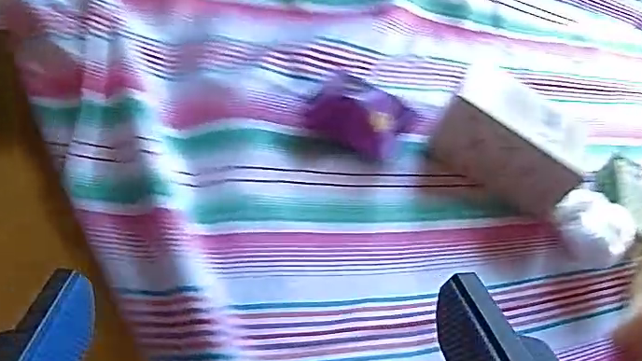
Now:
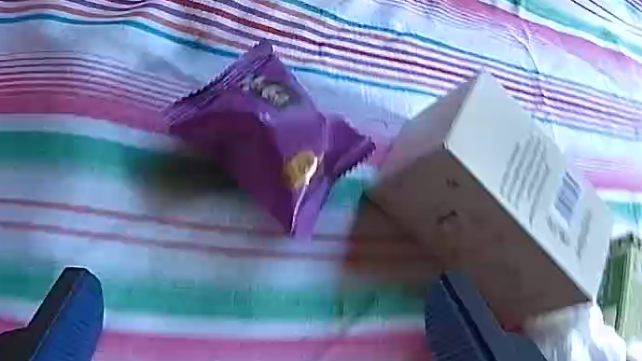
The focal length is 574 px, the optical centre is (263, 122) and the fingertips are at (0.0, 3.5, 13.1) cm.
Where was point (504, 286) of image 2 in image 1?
[528, 188]
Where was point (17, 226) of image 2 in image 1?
[218, 182]
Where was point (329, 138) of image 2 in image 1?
[394, 108]
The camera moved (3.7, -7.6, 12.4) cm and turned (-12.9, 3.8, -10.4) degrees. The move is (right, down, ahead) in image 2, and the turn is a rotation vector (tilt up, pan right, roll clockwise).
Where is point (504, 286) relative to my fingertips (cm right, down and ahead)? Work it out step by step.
Same point in image 1: (528, 188)
Lens distortion: large, but it mostly cancels out here
With the camera's turn undone = (528, 188) rotated by (12.9, -3.8, 10.4) degrees = (477, 101)
Disparity in y = 101 - 286 = -185 px
Pixels from centre = 101 - 122 = -21 px
Depth = (focal length · move down - pixels from centre · move ahead) / disparity = (574 · (-7.6) - (-21) · 12.4) / (-185) = (-4362.4 - (-260.4)) / (-185) = -4102 / (-185) = 22.2 cm
Right of the camera ≈ 10.3 cm
Down from the camera ≈ 7.0 cm
From the fingertips = (right, down, depth) - fingertips = (10.3, 7.0, 22.2) - (0.0, 3.5, 13.1) = (10.3, 3.5, 9.1) cm
Would closing now pinch that exact spot? no
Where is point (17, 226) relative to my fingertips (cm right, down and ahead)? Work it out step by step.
Same point in image 1: (218, 182)
Lens distortion: large, but it mostly cancels out here
With the camera's turn undone = (218, 182) rotated by (12.9, -3.8, 10.4) degrees = (181, 40)
Disparity in y = 40 - 226 = -186 px
Pixels from centre = 40 - 122 = -82 px
Depth = (focal length · move down - pixels from centre · move ahead) / disparity = (574 · (-7.6) - (-82) · 12.4) / (-186) = (-4362.4 - (-1016.8)) / (-186) = -3345.6 / (-186) = 18.0 cm
Right of the camera ≈ -8.4 cm
Down from the camera ≈ 3.5 cm
From the fingertips = (right, down, depth) - fingertips = (-8.4, 3.5, 18.0) - (0.0, 3.5, 13.1) = (-8.4, 0.0, 4.9) cm
Would closing now pinch that exact spot? no
